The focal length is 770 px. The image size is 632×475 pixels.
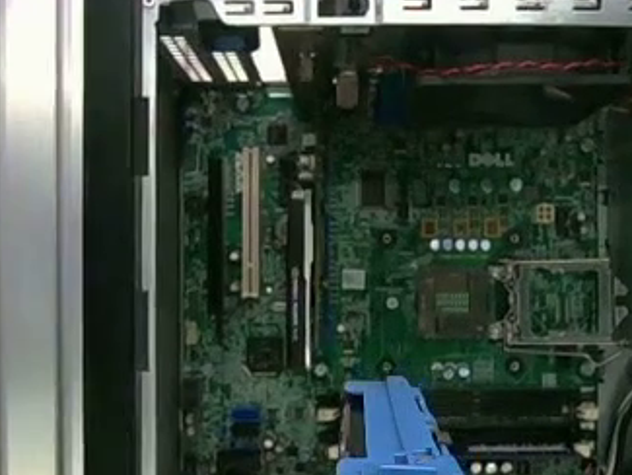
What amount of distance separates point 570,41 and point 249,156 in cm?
20.1

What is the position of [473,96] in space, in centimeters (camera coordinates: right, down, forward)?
(7.0, -6.2, 34.0)

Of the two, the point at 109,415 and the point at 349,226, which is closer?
the point at 109,415

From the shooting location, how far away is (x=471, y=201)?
45.2cm

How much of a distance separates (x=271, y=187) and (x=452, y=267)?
11.6cm

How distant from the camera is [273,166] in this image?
45.6 cm

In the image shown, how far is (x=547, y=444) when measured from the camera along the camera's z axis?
437mm

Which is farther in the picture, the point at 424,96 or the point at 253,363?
the point at 253,363

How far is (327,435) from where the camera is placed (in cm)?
44.3

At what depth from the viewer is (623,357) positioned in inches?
17.94

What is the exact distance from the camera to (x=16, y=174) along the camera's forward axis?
0.485 meters

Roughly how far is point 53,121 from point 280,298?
0.590ft

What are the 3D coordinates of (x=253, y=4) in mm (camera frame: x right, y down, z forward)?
(-24, -89, 303)

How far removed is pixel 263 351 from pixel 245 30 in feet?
0.657

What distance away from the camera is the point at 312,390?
45.1 cm

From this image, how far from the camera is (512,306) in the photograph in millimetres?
443

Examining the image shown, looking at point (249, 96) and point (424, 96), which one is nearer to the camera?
point (424, 96)

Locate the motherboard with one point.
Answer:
[415, 263]
